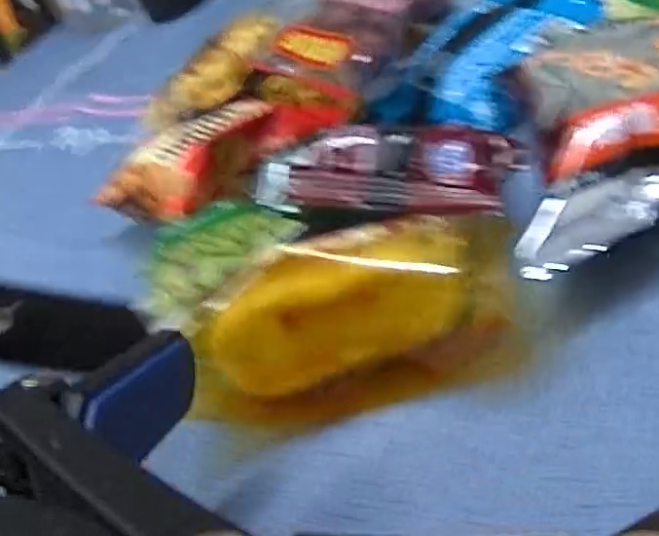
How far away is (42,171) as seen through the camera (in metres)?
0.45

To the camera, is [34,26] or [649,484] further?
[34,26]

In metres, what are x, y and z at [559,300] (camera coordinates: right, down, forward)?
(0.068, 0.011, 0.211)

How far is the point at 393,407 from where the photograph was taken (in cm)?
20.7

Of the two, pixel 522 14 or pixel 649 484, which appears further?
pixel 522 14

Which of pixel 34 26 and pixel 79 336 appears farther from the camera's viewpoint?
pixel 34 26

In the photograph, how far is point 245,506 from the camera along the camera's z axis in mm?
200

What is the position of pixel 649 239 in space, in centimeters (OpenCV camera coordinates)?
(10.0, -0.7, 21.3)

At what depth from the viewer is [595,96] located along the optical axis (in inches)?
7.92

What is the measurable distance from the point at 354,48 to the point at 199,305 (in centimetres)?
14.2

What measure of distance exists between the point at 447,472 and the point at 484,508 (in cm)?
1.6

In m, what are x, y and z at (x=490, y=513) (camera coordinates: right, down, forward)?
(0.038, 0.061, 0.170)

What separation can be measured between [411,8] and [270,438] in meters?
0.20

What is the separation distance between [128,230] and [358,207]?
0.16 meters

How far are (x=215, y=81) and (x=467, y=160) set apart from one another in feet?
0.57

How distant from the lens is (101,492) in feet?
0.23

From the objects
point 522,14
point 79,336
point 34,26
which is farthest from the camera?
point 34,26

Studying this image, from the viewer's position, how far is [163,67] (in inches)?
20.06

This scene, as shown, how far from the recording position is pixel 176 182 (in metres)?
0.28

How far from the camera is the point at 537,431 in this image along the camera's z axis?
182 millimetres

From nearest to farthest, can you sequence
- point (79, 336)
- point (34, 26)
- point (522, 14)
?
1. point (79, 336)
2. point (522, 14)
3. point (34, 26)

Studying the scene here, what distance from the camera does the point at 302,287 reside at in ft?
0.65

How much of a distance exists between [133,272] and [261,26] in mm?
150
